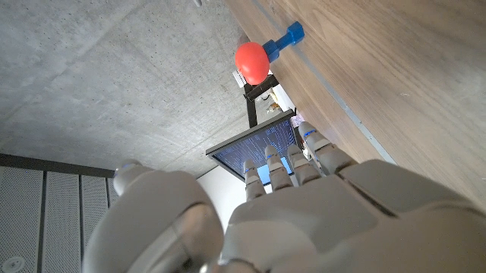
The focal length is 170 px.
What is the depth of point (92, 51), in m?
0.804
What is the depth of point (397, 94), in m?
0.168
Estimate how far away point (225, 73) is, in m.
1.236
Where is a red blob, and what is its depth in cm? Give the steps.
Position in the image: (252, 58)
Edge pixels: (238, 70), (266, 56)
Apparent size = sqrt((266 - 238)^2 + (70 - 56)^2) = 31 px
Actual size ≈ 5.0 cm
Depth = focal length * actual size / apparent size = 170 * 5.0 / 31 = 27.4 cm
